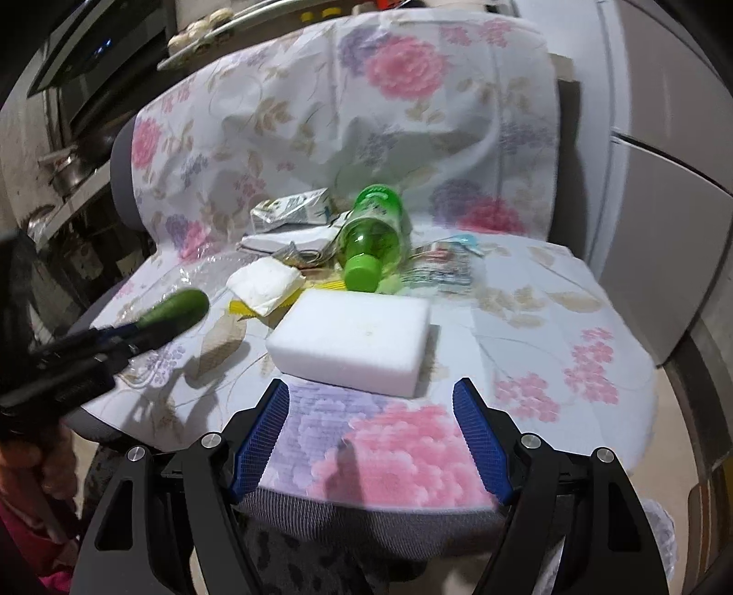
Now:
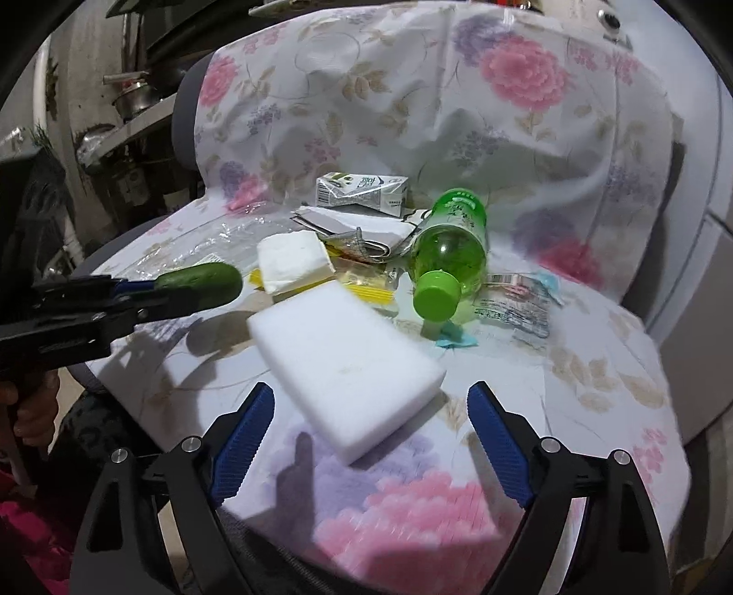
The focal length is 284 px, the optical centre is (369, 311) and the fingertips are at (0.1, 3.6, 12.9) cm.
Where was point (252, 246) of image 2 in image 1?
[209, 282]
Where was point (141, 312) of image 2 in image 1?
[132, 346]
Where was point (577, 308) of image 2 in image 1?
[498, 253]
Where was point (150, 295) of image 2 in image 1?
[135, 333]
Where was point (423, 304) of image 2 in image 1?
[352, 284]
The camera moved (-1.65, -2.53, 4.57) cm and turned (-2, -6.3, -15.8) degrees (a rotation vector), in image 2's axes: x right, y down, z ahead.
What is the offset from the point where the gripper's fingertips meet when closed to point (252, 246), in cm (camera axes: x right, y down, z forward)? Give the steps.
Match in image 1: (209, 282)
Lens distortion: too large to triangulate
Depth ~ 29.5 cm
Right of the camera ~ -13.2 cm
Down from the camera ~ -7.5 cm
Offset = (right, down, depth) - fingertips = (-13.2, -7.5, 29.5) - (0.1, 3.6, 12.9) = (-13.3, -11.1, 16.6) cm
Between the fingers? no
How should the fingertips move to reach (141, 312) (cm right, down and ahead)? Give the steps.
Match in image 1: (132, 346)
Lens distortion: too large to triangulate
Depth ~ 11.6 cm
Right of the camera ~ -12.2 cm
Down from the camera ~ 0.0 cm
Offset = (right, down, depth) - fingertips = (-12.2, 0.0, 11.6) - (0.1, 3.6, 12.9) = (-12.3, -3.6, -1.3) cm
Between the fingers? no
